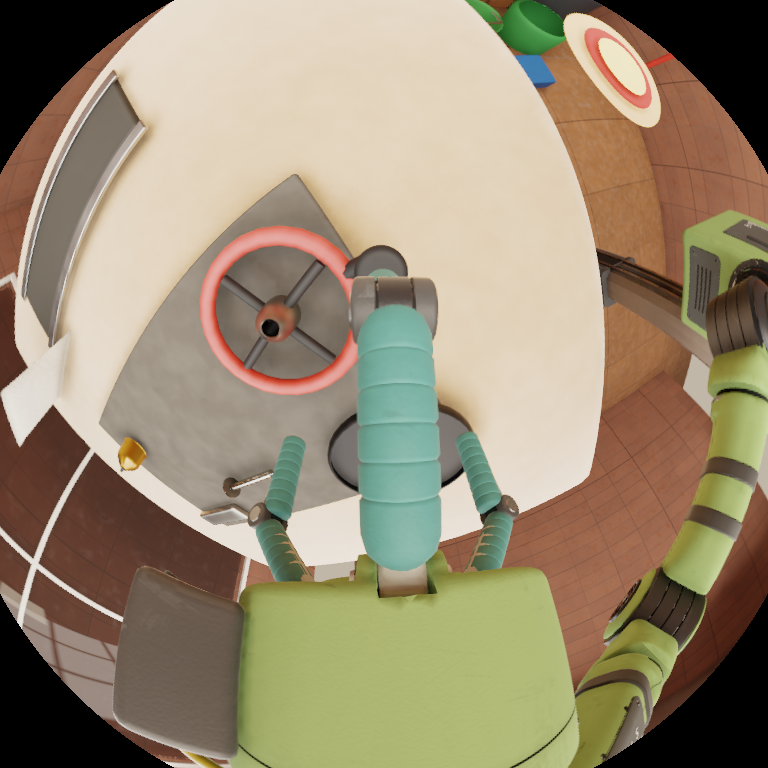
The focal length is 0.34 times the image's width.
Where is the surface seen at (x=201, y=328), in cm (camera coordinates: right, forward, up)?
(-19.4, 23.0, 5.9)

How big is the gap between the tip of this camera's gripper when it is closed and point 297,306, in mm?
136

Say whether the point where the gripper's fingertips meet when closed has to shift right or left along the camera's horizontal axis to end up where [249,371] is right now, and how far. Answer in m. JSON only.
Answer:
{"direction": "left", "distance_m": 0.131}

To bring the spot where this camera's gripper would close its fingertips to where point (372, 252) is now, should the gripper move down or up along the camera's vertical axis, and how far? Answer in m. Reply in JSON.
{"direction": "up", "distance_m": 0.073}

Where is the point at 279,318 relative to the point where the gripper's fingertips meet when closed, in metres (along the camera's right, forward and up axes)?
(-0.081, 0.061, 0.060)

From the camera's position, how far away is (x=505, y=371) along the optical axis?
29.9cm

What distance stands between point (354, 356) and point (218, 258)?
0.146 metres

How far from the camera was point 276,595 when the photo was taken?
3.2 cm

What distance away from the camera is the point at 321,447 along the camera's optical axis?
33.8 cm

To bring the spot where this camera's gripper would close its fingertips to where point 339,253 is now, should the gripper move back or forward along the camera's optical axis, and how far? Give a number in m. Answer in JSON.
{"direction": "forward", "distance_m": 0.047}

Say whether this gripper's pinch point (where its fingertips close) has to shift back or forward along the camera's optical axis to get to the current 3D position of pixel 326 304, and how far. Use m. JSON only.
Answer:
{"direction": "forward", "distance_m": 0.098}

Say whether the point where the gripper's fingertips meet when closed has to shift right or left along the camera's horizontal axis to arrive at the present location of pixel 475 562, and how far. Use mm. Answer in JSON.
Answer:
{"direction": "right", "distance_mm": 35}

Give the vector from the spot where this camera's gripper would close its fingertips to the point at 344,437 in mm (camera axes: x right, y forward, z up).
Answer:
(-48, 192, -58)

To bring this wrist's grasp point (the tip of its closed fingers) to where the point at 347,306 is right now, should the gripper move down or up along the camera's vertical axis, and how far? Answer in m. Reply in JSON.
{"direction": "up", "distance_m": 0.079}

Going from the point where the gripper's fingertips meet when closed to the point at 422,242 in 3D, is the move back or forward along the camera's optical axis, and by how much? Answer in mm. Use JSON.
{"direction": "forward", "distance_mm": 82}

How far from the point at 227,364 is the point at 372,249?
0.609 feet

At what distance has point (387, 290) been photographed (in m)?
0.045

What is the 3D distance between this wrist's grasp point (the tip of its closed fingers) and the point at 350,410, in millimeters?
177

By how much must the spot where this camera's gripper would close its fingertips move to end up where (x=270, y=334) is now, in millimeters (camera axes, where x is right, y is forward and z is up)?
(-98, 82, 52)

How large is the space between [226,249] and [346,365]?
0.477 ft
